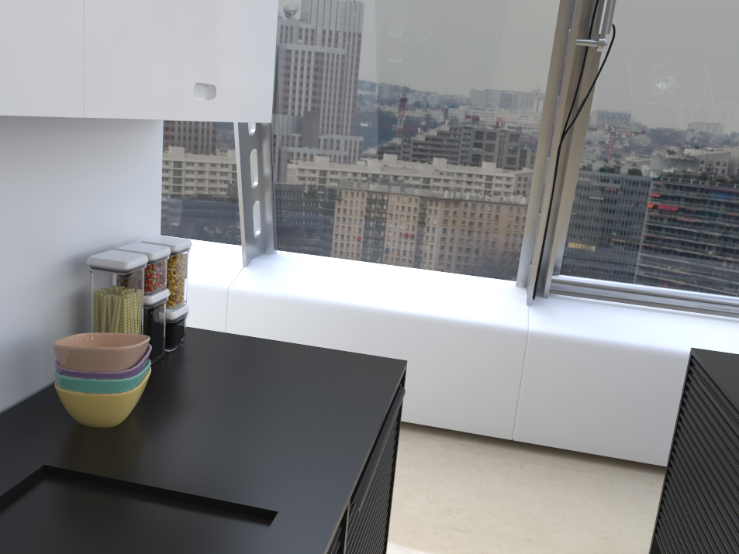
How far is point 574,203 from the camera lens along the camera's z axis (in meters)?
3.52

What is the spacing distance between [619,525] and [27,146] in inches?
103

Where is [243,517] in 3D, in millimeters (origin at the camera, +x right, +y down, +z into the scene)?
(-229, 436, 1245)

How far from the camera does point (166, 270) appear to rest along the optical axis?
187cm

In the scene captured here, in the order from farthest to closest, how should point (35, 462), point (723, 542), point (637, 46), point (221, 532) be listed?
point (637, 46), point (723, 542), point (35, 462), point (221, 532)

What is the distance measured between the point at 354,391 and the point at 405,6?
84.2 inches

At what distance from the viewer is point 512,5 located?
314 centimetres

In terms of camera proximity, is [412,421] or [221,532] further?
[412,421]

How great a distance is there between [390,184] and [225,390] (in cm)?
215

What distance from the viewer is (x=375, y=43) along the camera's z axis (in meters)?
3.35

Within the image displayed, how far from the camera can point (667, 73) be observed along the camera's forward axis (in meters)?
3.14

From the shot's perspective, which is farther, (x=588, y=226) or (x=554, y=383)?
(x=588, y=226)

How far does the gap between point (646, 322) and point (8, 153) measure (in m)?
2.93

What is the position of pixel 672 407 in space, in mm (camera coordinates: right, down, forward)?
(1429, 614, 3259)

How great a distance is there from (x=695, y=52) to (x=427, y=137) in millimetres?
1272

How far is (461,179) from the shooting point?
3587mm

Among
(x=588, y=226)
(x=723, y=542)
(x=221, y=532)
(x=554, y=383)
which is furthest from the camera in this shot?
(x=588, y=226)

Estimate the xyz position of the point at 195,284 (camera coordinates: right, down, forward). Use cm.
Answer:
(-92, 4, 362)

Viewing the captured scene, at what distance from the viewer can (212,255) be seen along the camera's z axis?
3.87 meters

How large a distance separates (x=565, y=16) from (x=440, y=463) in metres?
2.13

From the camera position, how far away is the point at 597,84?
322 centimetres

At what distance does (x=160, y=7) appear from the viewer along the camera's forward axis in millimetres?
1312

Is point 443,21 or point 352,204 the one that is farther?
point 352,204
